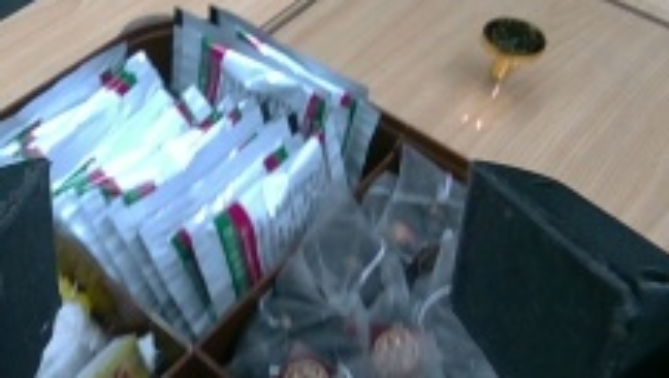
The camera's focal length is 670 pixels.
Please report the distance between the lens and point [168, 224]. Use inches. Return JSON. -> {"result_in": 9.3}
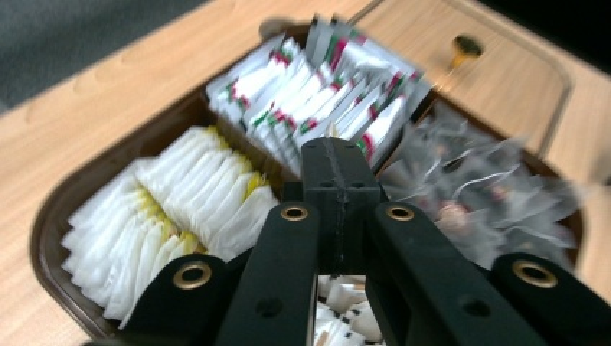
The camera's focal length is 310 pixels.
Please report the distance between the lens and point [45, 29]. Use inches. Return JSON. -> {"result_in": 44.2}
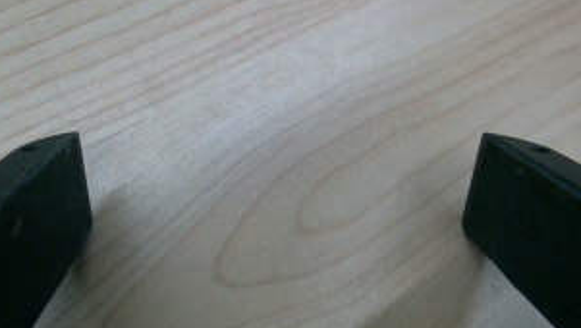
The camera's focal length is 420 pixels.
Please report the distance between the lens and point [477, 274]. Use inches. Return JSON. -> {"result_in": 3.8}
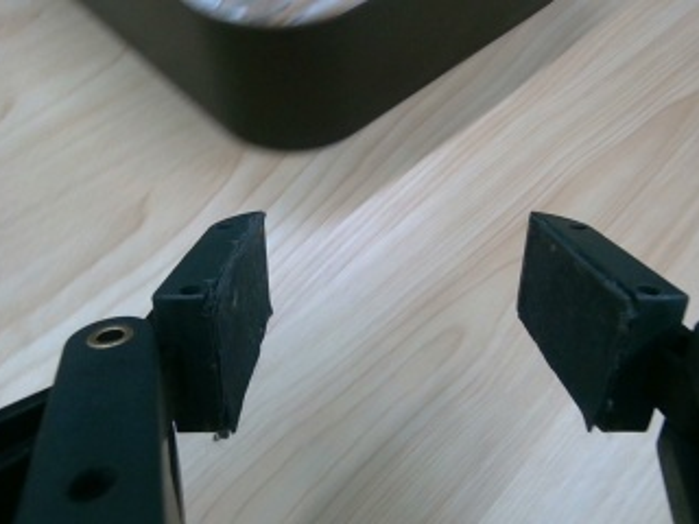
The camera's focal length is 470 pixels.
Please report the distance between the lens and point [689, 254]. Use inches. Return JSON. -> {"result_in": 7.4}
